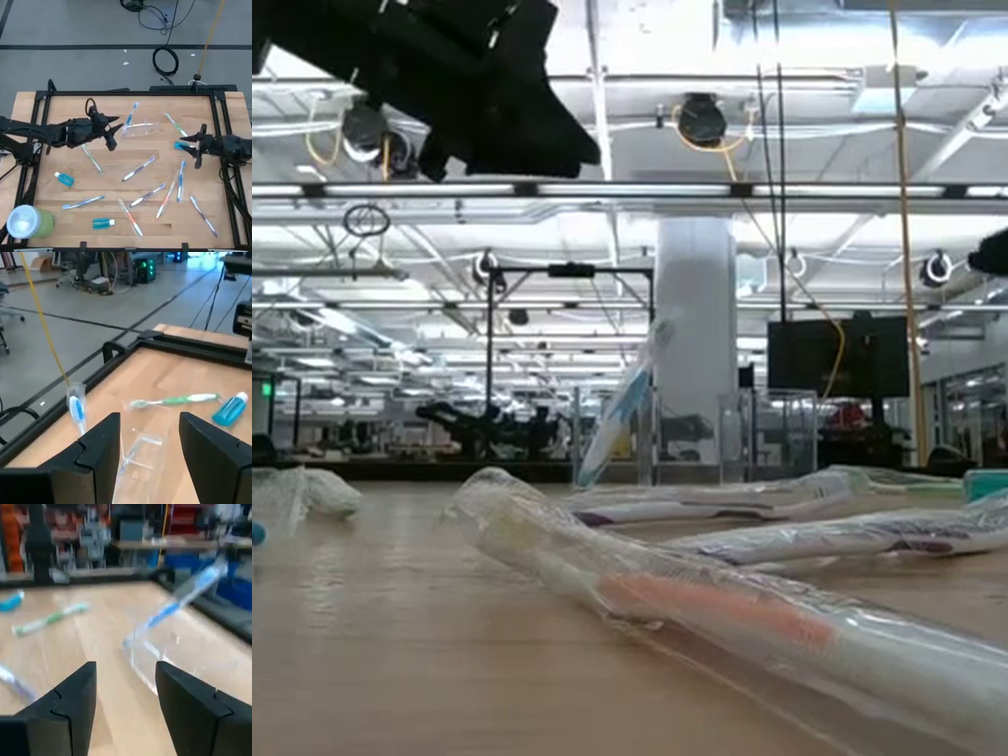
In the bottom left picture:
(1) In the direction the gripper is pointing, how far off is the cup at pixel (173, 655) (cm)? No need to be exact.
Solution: The cup at pixel (173, 655) is 25 cm ahead.
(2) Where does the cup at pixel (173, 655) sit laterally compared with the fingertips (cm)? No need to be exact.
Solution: I'd say 11 cm right.
